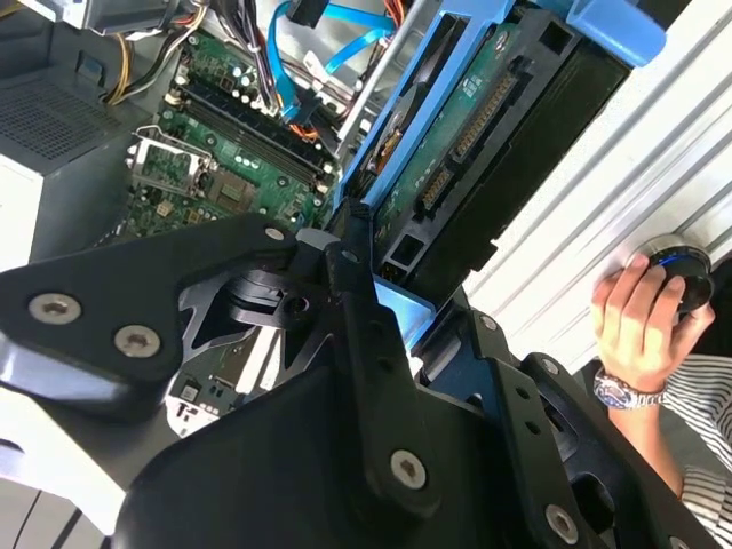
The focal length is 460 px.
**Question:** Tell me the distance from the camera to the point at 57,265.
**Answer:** Somewhere near 7.2cm.

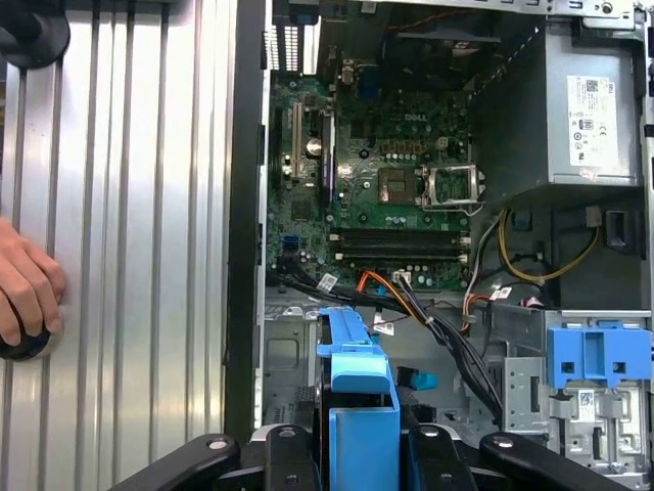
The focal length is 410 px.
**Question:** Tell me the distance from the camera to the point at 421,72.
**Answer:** Somewhere near 39.2cm.

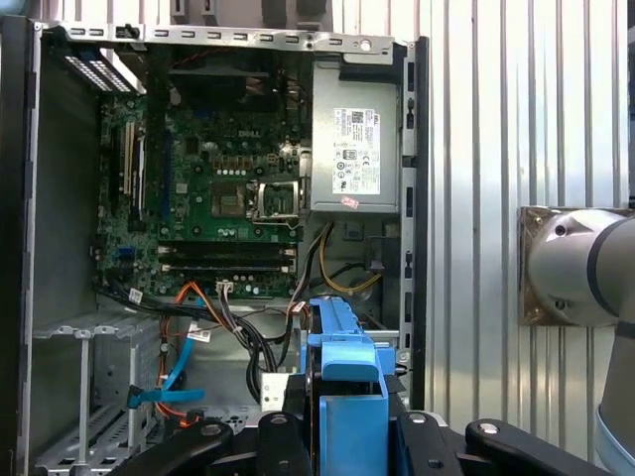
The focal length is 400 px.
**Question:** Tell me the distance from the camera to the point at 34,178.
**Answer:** Somewhere near 32.3cm.

